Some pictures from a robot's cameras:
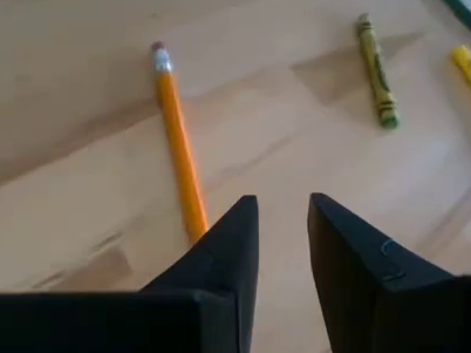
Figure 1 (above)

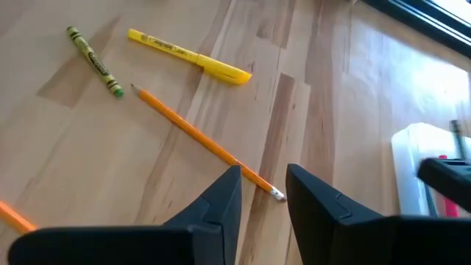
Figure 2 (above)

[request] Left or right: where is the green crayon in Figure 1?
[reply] right
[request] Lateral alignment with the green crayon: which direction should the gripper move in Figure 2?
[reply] left
